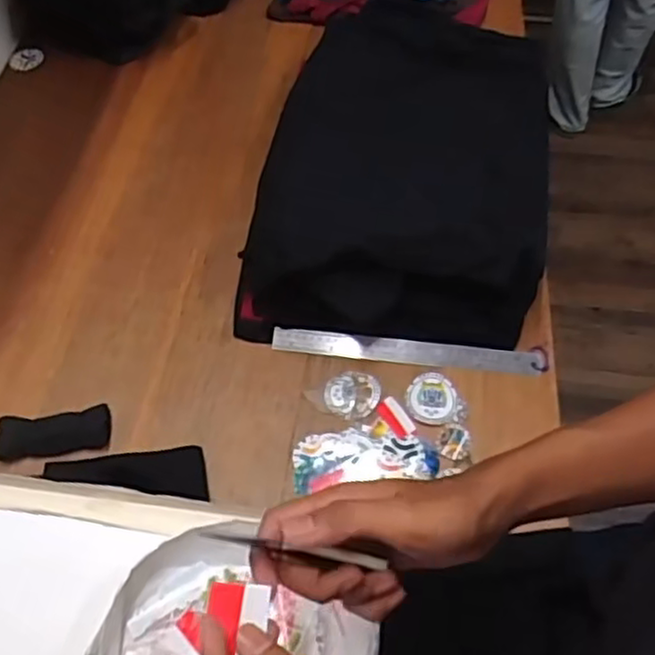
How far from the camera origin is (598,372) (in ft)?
5.617

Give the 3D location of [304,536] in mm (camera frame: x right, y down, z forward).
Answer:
(-12, 109, 363)

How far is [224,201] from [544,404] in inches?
20.85

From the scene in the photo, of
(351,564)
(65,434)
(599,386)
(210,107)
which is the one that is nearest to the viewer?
(351,564)

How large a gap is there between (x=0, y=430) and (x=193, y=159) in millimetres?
482

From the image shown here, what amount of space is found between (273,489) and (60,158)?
61.4cm

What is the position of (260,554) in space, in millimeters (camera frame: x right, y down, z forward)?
(-38, 129, 394)

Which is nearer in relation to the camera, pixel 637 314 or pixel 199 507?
pixel 199 507

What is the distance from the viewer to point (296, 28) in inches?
44.99

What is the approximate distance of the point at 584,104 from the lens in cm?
204.6

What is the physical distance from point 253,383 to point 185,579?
0.303m

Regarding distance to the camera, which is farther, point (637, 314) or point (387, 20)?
point (637, 314)

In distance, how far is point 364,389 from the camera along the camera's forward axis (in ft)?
2.652

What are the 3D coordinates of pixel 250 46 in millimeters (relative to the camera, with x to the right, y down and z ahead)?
(-132, -482, 1119)

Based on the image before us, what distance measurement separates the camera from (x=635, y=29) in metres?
1.951

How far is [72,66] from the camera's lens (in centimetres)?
113.9

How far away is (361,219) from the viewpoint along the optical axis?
3.046ft

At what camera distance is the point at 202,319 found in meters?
0.861

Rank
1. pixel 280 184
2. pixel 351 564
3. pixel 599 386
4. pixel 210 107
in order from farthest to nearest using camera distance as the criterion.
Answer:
pixel 599 386
pixel 210 107
pixel 280 184
pixel 351 564

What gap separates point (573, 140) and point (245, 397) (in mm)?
1691

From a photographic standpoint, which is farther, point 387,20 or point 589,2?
point 589,2

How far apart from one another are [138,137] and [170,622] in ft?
2.473

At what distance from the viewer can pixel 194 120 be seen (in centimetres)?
105.9
